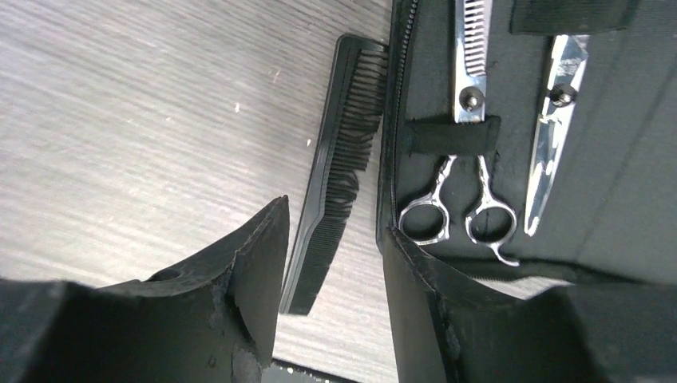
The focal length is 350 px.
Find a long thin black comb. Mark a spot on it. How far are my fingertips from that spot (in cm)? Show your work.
Where the fingertips would meet: pixel (333, 231), depth ~ 14.9 cm
Long thin black comb: pixel (356, 92), depth ~ 14.5 cm
Forward = object depth - fingertip depth = 14.5 - 14.9 = -0.4 cm
Right of the fingertips ~ 1.0 cm
Down from the fingertips ~ -5.9 cm
Distance = sqrt(forward**2 + right**2 + down**2) = sqrt((-0.4)**2 + 1.0**2 + (-5.9)**2) = 6.0 cm
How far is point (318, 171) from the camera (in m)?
0.166
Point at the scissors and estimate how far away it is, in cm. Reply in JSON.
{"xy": [464, 99], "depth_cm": 13.4}
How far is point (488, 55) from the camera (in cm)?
13.1
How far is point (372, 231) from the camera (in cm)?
18.7
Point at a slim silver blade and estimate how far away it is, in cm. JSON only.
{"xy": [568, 63], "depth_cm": 12.7}
